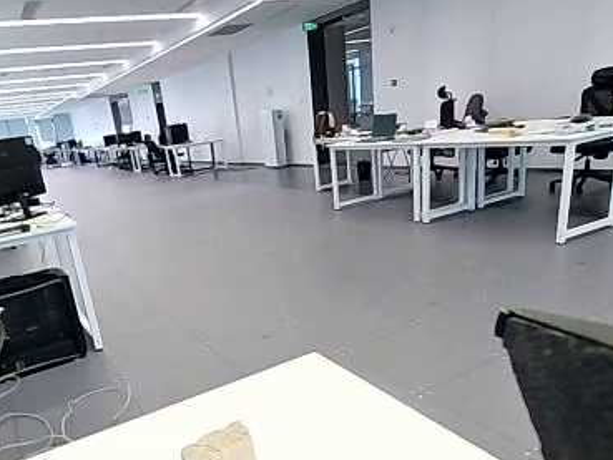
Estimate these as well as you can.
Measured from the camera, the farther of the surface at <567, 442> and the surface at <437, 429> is the surface at <437, 429>.
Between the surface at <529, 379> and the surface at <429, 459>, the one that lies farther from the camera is the surface at <429, 459>.
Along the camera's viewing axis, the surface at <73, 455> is 59.9 centimeters out.
